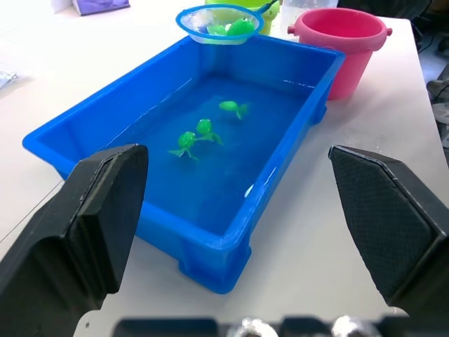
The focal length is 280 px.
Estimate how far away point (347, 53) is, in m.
0.32
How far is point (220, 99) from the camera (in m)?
0.35
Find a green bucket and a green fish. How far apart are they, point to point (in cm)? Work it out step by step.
Green bucket: at (269, 17), depth ≈ 37.2 cm
Green fish: at (229, 105), depth ≈ 32.2 cm
Offset in the image plane ≈ 14.4 cm
Depth offset = 37.2 - 32.2 = 5.0 cm
Distance = √(offset in the image plane² + depth offset²) = √(14.4² + 5.0²) = 15.2 cm
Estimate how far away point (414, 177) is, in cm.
6.8
